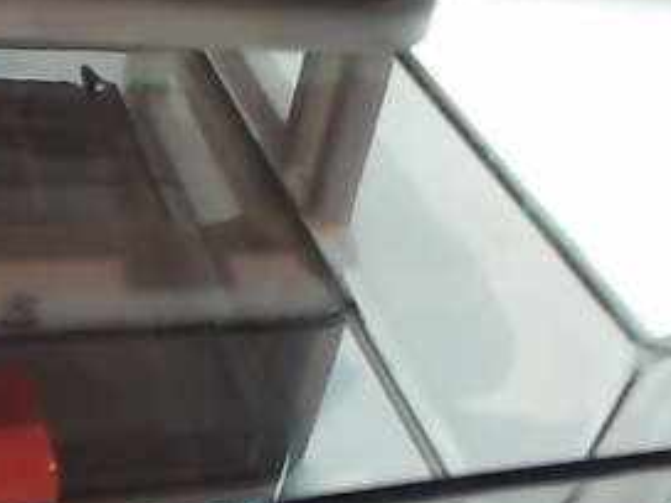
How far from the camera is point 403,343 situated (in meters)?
0.28

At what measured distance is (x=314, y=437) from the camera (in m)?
0.24

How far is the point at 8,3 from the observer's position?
14.7 centimetres

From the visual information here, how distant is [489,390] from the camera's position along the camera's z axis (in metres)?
0.27

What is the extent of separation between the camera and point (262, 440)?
0.21 meters

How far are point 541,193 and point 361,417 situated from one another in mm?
138

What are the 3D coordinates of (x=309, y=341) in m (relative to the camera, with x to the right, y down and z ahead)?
(-0.005, 0.016, 0.203)

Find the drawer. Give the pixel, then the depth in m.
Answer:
[344, 119], 0.185 m

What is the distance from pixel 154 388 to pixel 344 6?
76mm

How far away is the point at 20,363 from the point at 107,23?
0.06 meters

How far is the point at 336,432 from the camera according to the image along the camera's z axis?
245 mm

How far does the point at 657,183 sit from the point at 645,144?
1.16 inches

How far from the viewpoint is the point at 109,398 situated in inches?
7.71

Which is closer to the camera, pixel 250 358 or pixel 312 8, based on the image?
pixel 312 8

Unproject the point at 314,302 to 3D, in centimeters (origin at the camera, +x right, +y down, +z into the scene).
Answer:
(-0.4, 0.9, 20.0)

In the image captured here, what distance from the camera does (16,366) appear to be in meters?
0.19
